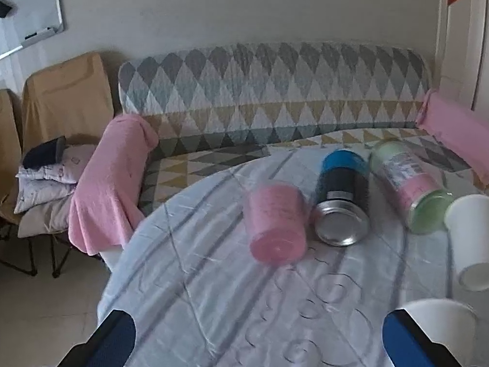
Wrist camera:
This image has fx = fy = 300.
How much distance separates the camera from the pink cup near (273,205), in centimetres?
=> 28.5cm or so.
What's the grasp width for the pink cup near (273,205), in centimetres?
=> Looks like 5.6cm.
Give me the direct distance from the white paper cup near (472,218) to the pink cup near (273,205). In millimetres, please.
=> About 209mm apart.
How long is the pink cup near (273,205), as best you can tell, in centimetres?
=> That's around 8.3cm.
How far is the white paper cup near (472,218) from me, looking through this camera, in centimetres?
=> About 24.9cm.
